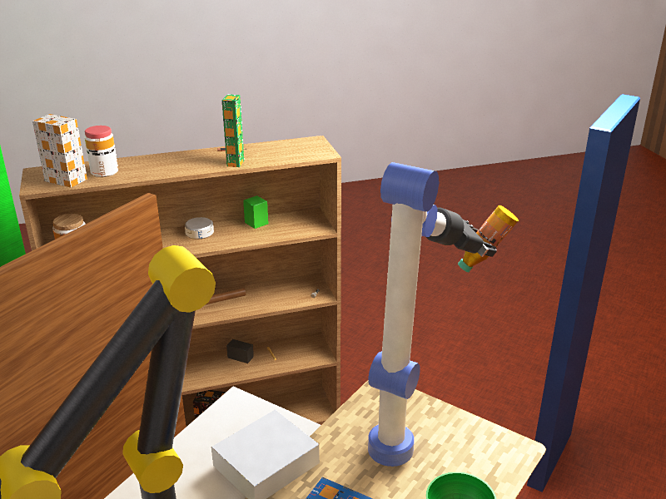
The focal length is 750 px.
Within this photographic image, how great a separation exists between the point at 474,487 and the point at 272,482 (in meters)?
0.33

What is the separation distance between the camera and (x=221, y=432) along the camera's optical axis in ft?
4.49

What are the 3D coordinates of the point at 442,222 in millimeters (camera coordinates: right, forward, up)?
(206, 1406, 51)

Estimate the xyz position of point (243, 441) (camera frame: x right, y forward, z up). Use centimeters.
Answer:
(-15.4, 128.3, -32.9)

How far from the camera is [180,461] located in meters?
1.08

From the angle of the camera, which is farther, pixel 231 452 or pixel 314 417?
pixel 314 417

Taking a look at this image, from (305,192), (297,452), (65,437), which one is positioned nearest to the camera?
(65,437)

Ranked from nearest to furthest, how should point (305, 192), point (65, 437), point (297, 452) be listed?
point (65, 437)
point (297, 452)
point (305, 192)

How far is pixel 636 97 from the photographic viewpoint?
1972 mm

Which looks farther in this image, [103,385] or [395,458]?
[395,458]

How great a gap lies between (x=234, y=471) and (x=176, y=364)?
30.6 centimetres

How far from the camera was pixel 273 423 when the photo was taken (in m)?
1.32

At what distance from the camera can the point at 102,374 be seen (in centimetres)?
93.5

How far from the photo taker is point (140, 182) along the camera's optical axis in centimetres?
200.7

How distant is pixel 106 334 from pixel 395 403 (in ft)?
1.78

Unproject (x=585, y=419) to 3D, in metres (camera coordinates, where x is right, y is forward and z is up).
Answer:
(0.892, 2.638, -0.601)

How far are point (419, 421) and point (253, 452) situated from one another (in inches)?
12.80

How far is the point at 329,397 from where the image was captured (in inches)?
106.16

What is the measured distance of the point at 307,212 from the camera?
7.847 feet

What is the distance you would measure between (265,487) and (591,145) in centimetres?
113.3

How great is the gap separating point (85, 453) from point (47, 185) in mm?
852

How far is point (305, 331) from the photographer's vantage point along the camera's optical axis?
263.9cm

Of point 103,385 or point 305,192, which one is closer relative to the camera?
point 103,385
